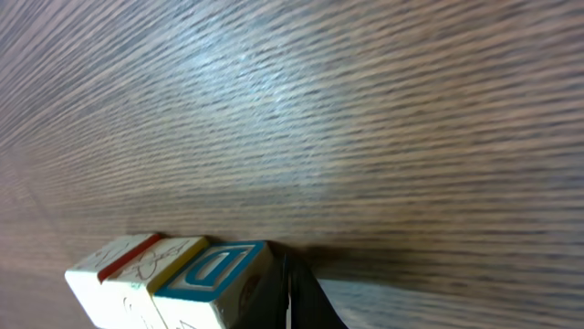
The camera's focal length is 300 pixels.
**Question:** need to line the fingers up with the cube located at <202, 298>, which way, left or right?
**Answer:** left

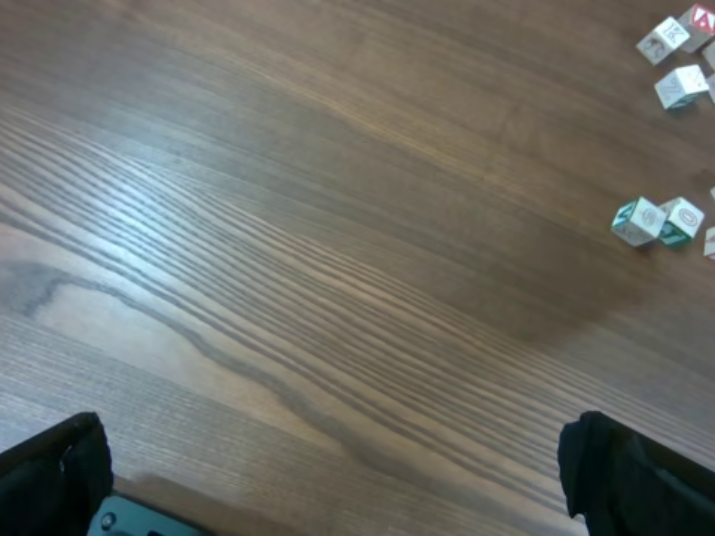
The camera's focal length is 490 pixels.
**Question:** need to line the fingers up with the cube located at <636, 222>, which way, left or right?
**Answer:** right

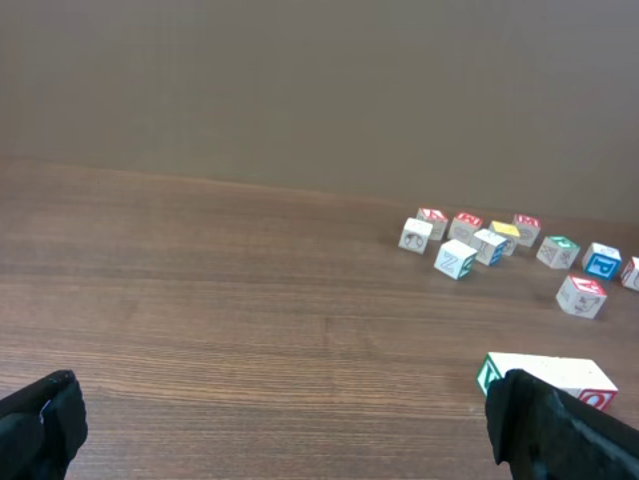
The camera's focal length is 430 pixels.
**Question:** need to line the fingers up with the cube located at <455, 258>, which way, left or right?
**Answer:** right

